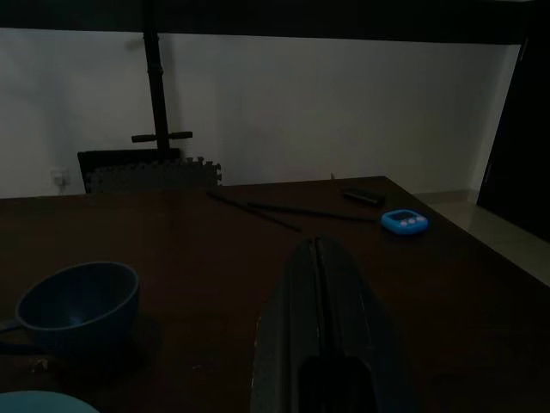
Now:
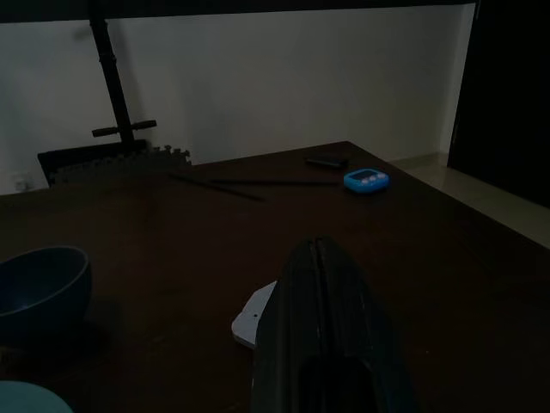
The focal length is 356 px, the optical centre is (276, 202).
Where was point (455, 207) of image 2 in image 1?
[496, 262]
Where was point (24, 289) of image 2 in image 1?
[74, 299]
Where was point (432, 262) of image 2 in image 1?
[473, 320]
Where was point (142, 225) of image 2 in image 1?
[181, 243]
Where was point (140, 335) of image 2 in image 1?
[179, 360]
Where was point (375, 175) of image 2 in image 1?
[415, 218]
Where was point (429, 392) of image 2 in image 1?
out of view
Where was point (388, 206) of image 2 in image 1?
[426, 251]
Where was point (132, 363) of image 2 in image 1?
[171, 389]
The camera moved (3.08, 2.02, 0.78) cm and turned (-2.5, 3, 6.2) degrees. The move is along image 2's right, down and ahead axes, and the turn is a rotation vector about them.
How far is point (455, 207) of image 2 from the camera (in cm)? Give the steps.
Same point in image 1: (496, 262)
Lens distortion: small
Without the rotation = (496, 262) rotated by (2.5, -3, -6.2) degrees = (474, 222)
Shift in x = 474 - 455 = 19 px
Pixels from centre = 474 - 276 = 198 px
Depth = (focal length × move right - pixels from centre × move ahead) / shift = (356 × 3.08 - 198 × 0.78) / 19 = (1096.48 - 154.44) / 19 = 942.04 / 19 = 49.6 cm
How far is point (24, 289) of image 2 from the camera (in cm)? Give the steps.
Same point in image 1: (74, 299)
Lens distortion: small
Without the rotation = (74, 299) rotated by (2.5, -3, -6.2) degrees = (63, 308)
Shift in x = 63 - 24 = 39 px
Pixels from centre = 63 - 276 = -213 px
Depth = (focal length × move right - pixels from centre × move ahead) / shift = (356 × 3.08 - (-213) × 0.78) / 39 = (1096.48 - (-166.14)) / 39 = 1262.62 / 39 = 32.4 cm
